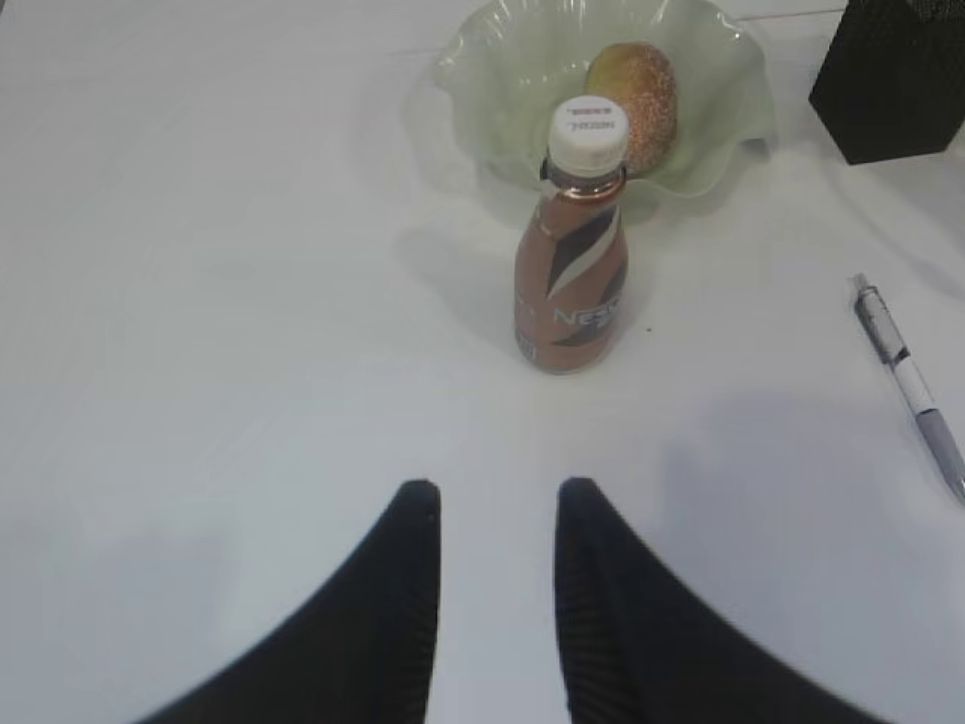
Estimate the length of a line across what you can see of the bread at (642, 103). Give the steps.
Real span: about 7.9 cm
Opposite edges: (609, 47), (670, 150)
Span in pixels = sqrt((670 - 609)^2 + (150 - 47)^2) = 120 px
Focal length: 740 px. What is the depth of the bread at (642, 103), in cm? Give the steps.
Distance = focal length * real span / span in pixels = 740 * 7.9 / 120 = 48.7 cm
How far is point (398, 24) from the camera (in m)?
0.608
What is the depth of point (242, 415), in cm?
41.9
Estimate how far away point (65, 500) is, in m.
0.395
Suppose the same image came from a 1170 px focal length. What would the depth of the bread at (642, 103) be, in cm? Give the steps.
Distance = focal length * real span / span in pixels = 1170 * 7.9 / 120 = 77.0 cm
